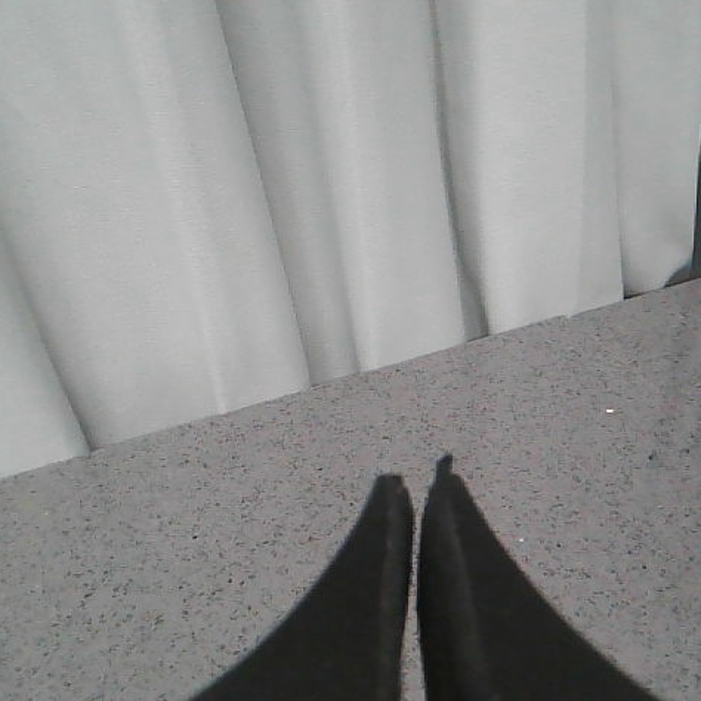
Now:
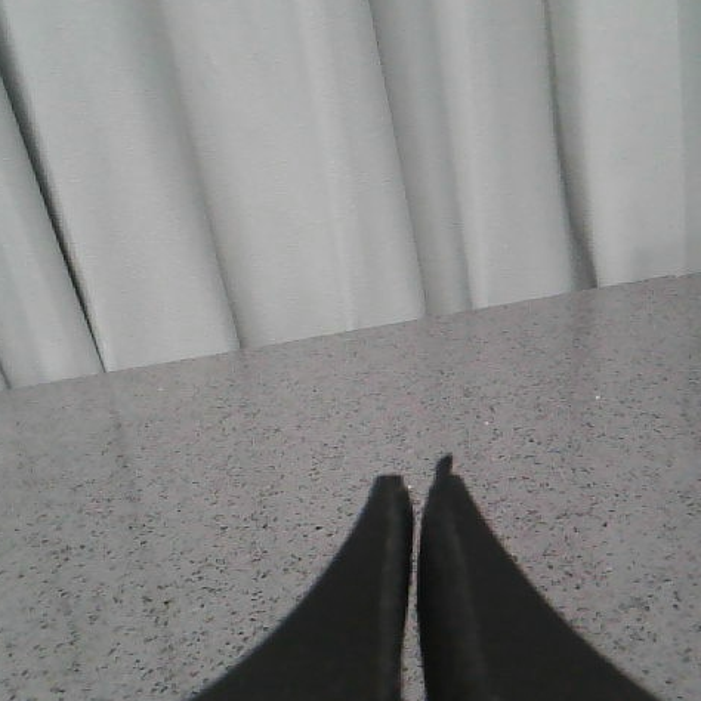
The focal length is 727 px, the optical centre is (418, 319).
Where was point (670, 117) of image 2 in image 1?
[570, 158]
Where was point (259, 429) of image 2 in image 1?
[135, 619]
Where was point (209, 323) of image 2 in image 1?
[44, 430]
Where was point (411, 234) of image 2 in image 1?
[289, 300]
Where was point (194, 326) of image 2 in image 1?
[25, 437]
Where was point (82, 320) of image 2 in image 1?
out of view
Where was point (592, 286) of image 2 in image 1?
[485, 333]
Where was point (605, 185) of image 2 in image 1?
[500, 229]
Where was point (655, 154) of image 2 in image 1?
[553, 196]
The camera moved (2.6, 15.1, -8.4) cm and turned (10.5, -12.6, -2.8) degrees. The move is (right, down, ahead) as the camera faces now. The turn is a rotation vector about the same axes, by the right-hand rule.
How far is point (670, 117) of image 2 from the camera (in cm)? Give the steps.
Same point in image 1: (570, 158)
Lens distortion: small
Corrected for the turn = (570, 158) rotated by (-10.5, 12.6, 2.8) degrees = (747, 299)
Shift in y = 299 - 117 = 182 px
Pixels from centre = 299 - 319 = -20 px
Depth = (focal length * move down - pixels from centre * move ahead) / shift = (727 * 15.1 - (-20) * (-8.4)) / 182 = (10977.7 - 168) / 182 = 10809.7 / 182 = 59.4 cm
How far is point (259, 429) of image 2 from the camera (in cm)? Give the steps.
Same point in image 1: (135, 619)
Lens distortion: small
Corrected for the turn = (135, 619) rotated by (-10.5, 12.6, 2.8) degrees = (272, 753)
Shift in y = 753 - 429 = 324 px
Pixels from centre = 753 - 319 = 434 px
Depth = (focal length * move down - pixels from centre * move ahead) / shift = (727 * 15.1 - 434 * (-8.4)) / 324 = (10977.7 - (-3645.6)) / 324 = 14623.3 / 324 = 45.1 cm
